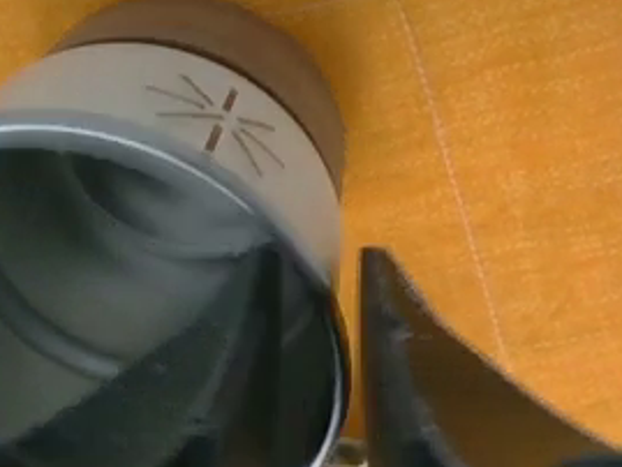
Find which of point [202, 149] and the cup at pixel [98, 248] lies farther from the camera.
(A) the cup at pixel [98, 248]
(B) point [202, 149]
A
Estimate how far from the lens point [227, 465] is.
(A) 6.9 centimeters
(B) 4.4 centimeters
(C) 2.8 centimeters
A
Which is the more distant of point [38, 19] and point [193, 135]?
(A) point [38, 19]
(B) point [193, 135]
A
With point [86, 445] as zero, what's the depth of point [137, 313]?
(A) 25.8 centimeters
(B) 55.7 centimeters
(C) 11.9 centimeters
C
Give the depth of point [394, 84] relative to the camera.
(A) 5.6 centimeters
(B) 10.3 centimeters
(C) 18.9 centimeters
C
